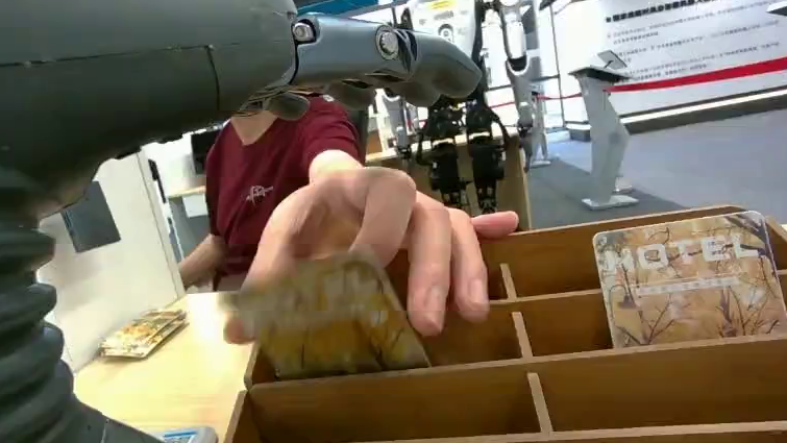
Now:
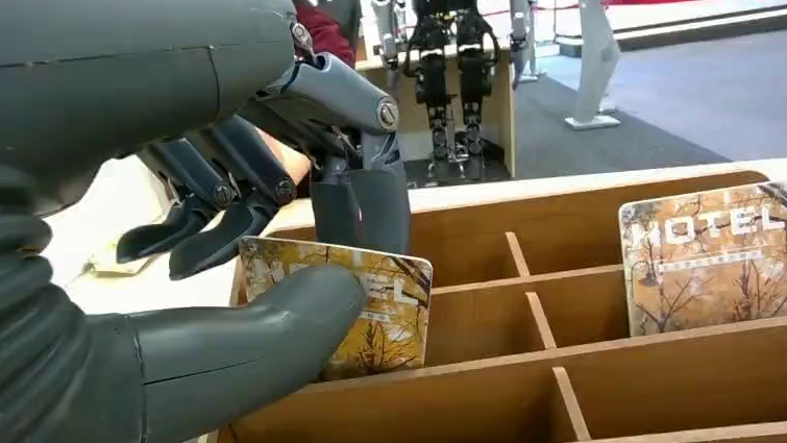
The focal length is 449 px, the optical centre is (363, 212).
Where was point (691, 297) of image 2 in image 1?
[672, 321]
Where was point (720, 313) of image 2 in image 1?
[707, 340]
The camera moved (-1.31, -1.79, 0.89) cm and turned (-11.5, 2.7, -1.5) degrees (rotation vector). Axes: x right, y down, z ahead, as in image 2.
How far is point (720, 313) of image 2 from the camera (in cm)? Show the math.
In image 1: (707, 340)
Lens distortion: small
Corrected for the turn = (707, 340) rotated by (11.5, -2.7, 1.5) degrees = (661, 252)
Disparity in y = 252 - 313 = -61 px
Pixels from centre = 252 - 212 = 40 px
Depth = (focal length · move down - pixels from centre · move ahead) / disparity = (449 · (-1.79) - 40 · 0.89) / (-61) = (-803.71 - 35.6) / (-61) = -839.31 / (-61) = 13.8 cm
